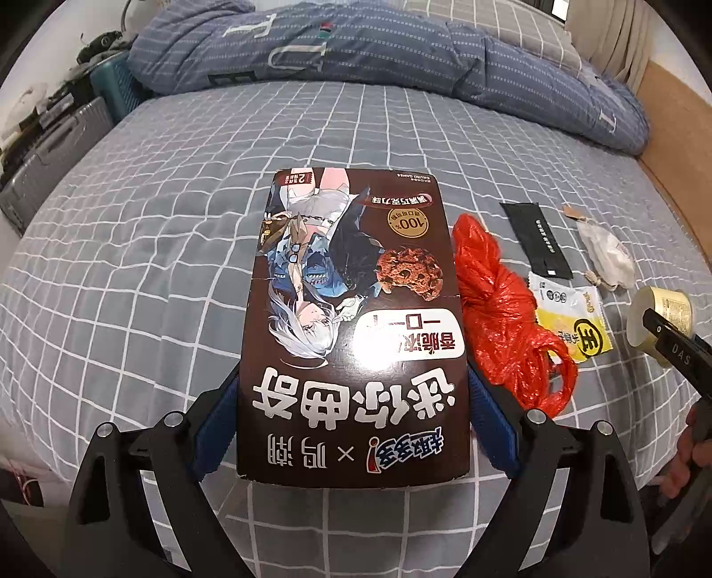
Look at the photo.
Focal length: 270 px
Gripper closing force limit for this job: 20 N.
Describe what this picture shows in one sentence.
A gripper holds a brown snack box with an anime-style character on it above a bed with a grey checked sheet, where a red plastic bag and several small wrappers lie to the right.
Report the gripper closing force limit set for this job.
The gripper closing force limit is 20 N.
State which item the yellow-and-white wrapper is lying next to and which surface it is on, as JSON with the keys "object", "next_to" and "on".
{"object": "yellow-and-white wrapper", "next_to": "red plastic bag", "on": "bedsheet"}
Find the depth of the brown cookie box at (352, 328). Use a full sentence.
Measured from the camera, the brown cookie box at (352, 328) is 4 in away.
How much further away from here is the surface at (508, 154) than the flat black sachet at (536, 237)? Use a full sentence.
The camera's distance to the surface at (508, 154) is greater than its distance to the flat black sachet at (536, 237) by 5 in.
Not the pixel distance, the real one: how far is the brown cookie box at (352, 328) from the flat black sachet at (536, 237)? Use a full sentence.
The vector from the brown cookie box at (352, 328) to the flat black sachet at (536, 237) has a length of 10 in.
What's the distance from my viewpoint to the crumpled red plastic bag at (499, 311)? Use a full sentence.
The crumpled red plastic bag at (499, 311) has a depth from the camera of 6 in.
